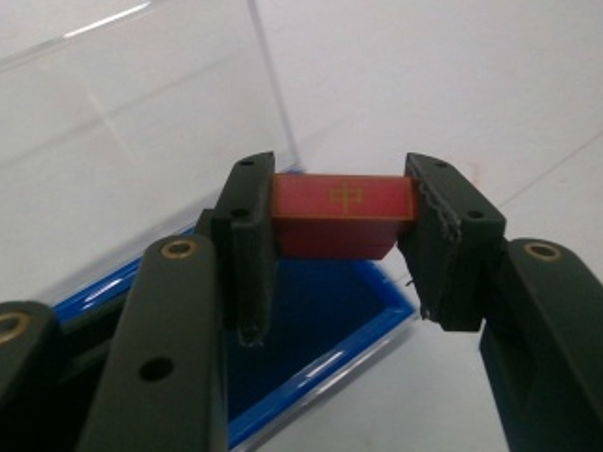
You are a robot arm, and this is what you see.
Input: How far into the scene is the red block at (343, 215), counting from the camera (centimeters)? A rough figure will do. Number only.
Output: 10
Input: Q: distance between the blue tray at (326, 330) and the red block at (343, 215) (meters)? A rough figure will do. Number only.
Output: 0.07
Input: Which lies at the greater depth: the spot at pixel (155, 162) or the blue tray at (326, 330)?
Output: spot at pixel (155, 162)
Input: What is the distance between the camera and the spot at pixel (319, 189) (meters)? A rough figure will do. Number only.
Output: 0.10
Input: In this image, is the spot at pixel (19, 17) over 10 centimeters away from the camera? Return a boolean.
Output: True
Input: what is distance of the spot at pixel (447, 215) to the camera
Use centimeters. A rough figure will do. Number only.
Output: 8
